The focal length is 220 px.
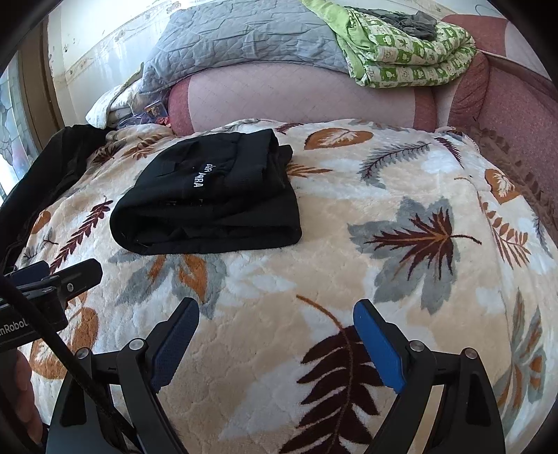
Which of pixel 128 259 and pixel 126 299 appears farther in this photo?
pixel 128 259

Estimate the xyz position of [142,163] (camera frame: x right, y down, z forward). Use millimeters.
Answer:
(-288, -166, 379)

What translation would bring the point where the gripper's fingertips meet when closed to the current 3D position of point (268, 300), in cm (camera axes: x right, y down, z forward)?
(-0.6, 0.8, 2.6)

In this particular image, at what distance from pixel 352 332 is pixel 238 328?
3.09 inches

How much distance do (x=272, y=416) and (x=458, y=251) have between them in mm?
214

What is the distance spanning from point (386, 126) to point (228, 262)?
49.0cm

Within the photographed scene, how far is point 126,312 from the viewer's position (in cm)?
14.9

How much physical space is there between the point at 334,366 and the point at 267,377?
0.043m

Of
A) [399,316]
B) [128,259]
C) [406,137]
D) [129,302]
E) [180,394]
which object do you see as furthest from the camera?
[406,137]

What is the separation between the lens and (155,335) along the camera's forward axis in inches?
2.90

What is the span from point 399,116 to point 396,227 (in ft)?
1.456

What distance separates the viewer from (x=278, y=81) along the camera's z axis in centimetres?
42.2

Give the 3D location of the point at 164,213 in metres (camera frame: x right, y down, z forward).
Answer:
(-0.100, -0.025, 0.175)

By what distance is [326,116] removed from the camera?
0.464 metres

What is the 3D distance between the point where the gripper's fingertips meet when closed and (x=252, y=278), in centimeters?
4.6

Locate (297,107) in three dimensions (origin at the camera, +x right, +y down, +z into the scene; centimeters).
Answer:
(5.4, -33.0, 45.6)

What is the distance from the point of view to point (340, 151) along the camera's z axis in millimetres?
315

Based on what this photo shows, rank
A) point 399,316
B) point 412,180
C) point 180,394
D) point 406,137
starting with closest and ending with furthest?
1. point 180,394
2. point 399,316
3. point 412,180
4. point 406,137

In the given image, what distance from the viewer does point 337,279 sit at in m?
0.162

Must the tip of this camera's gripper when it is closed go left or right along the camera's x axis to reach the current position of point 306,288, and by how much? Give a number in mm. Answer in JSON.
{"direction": "right", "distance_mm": 22}

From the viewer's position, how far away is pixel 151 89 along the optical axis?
43.2 cm

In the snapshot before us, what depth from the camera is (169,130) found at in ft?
1.711

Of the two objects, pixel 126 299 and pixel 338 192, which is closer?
pixel 126 299

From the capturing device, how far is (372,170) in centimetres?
27.0

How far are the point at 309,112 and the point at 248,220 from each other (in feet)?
1.396

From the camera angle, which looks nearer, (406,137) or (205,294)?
(205,294)

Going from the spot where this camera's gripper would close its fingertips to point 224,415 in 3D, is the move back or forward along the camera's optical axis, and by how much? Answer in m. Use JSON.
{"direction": "back", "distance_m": 0.034}
